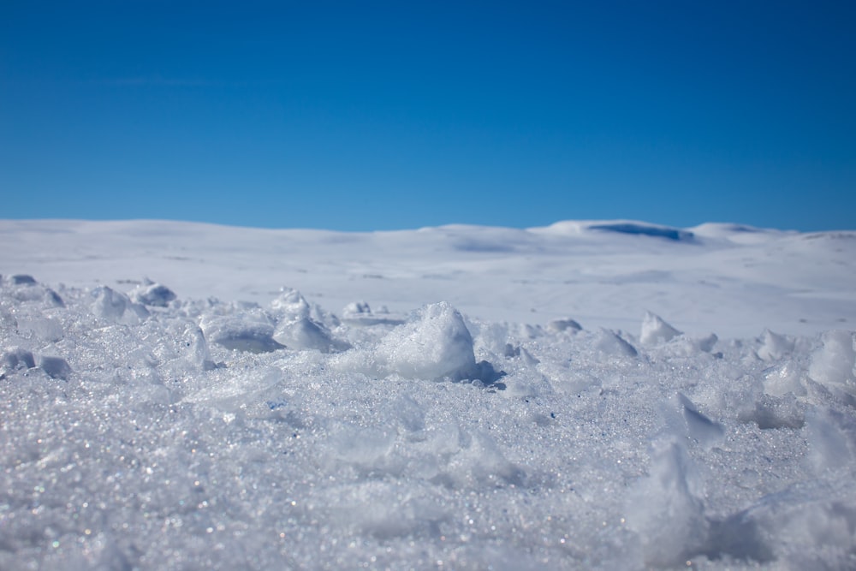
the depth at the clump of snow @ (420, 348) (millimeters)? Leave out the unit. 622
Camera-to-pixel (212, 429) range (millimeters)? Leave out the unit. 468
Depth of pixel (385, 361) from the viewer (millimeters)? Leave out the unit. 627
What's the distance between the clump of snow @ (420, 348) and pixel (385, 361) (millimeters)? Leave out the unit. 29
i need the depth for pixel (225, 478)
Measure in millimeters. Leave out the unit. 425
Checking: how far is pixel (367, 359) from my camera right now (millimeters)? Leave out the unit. 626
